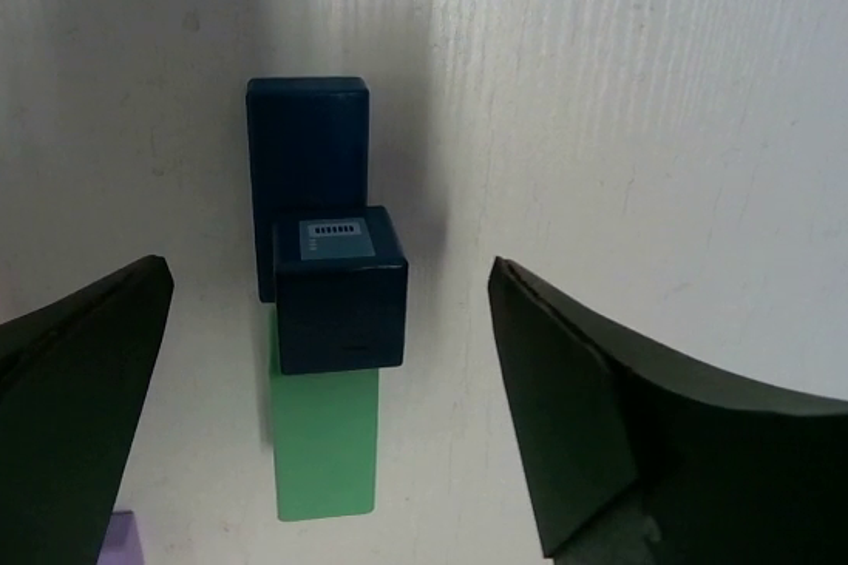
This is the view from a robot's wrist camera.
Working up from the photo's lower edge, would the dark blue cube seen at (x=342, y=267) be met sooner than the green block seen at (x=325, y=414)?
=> no
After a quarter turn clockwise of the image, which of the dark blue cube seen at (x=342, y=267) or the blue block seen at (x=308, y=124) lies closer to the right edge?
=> the blue block
